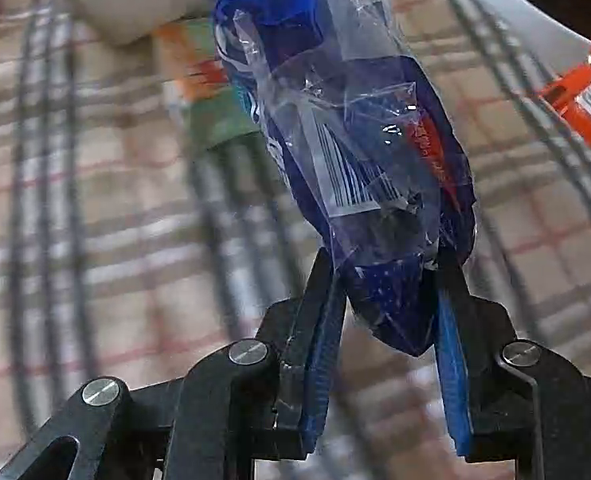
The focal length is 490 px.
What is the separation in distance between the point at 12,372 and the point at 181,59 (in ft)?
0.424

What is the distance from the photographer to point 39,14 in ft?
0.743

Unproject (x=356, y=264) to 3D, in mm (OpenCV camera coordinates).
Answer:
(13, 5, 103)

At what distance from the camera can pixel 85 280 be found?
0.165m

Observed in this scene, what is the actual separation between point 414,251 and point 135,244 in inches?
4.26

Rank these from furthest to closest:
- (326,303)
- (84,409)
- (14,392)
(14,392) → (326,303) → (84,409)

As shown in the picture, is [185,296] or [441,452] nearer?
[441,452]

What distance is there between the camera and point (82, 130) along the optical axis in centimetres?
19.4

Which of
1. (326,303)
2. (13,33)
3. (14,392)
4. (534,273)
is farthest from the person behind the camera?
(13,33)

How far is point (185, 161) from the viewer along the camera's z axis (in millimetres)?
191

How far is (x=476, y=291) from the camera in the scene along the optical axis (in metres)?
0.170

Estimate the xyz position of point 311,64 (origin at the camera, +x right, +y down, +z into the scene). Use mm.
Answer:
(3, -37, 101)

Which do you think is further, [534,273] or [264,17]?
[534,273]

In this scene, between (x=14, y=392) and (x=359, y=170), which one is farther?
(x=14, y=392)

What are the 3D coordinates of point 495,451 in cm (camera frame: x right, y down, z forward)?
(2.9, 3.5, 6.8)

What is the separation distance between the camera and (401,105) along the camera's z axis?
0.100 m

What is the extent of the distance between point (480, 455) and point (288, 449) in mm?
30

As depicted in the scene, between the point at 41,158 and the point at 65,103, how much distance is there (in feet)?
0.097

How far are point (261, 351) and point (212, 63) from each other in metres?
0.125

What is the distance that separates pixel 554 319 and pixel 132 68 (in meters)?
0.210

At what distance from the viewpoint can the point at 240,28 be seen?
0.334 feet

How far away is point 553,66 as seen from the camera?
23.9cm

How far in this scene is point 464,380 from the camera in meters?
0.076
